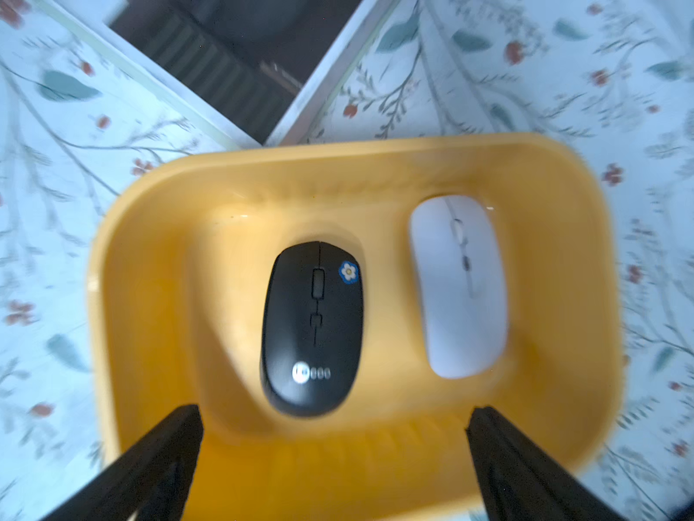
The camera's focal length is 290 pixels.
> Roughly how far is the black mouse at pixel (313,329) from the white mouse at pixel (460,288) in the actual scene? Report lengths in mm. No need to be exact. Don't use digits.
Ninety-three millimetres.
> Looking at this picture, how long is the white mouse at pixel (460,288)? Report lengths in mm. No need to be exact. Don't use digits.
One hundred thirteen millimetres.
